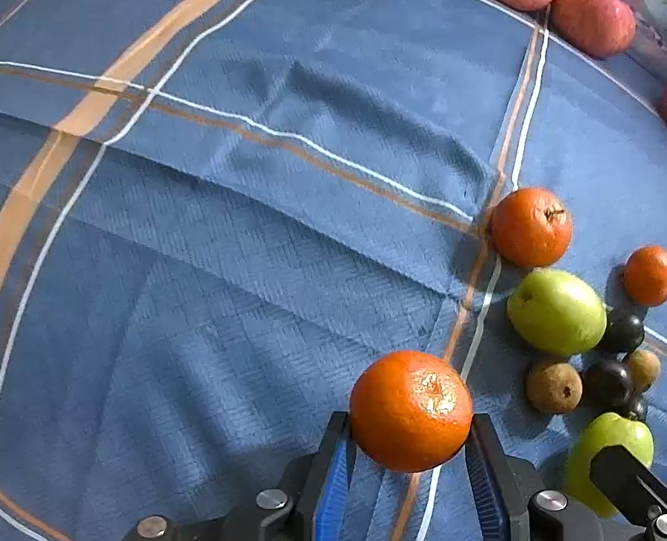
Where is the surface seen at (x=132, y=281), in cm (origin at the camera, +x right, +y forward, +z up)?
(-8.7, 15.9, -0.2)

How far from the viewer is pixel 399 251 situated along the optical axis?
17.9 cm

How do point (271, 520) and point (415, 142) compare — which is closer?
point (271, 520)

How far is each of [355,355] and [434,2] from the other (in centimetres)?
26.5

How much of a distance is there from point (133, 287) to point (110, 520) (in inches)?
3.86

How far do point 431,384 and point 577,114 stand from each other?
24.0cm

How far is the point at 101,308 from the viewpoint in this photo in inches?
6.06

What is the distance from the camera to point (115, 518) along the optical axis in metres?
0.12

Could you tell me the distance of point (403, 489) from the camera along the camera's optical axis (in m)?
0.14

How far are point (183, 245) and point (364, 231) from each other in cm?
8.0

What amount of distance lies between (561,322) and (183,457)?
0.538 feet

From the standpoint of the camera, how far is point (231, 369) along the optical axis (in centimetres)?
15.3

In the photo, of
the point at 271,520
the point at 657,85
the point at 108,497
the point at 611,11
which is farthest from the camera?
the point at 657,85

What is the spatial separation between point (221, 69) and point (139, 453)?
19.2 cm

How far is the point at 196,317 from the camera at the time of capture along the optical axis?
0.16m

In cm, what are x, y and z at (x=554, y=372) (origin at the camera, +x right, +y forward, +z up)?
(9.4, 15.1, -4.3)

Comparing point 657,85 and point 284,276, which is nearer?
point 284,276

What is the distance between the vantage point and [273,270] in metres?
0.17

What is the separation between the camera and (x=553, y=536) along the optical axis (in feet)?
0.19

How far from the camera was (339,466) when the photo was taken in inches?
3.68

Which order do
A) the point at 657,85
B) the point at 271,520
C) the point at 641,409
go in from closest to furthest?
the point at 271,520
the point at 641,409
the point at 657,85

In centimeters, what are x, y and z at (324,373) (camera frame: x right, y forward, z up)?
(-0.4, 15.7, -4.1)

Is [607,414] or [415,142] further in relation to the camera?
[415,142]
